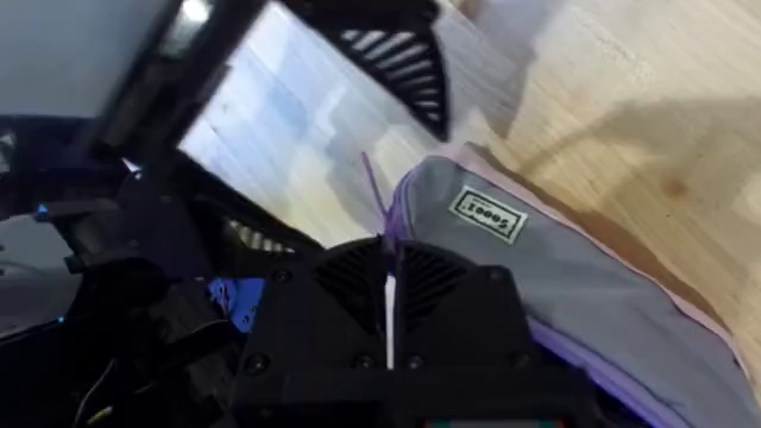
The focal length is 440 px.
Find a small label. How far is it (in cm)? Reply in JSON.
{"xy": [488, 214], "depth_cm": 24.0}
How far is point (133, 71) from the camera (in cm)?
15.7
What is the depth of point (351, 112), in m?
0.351
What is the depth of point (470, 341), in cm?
12.0
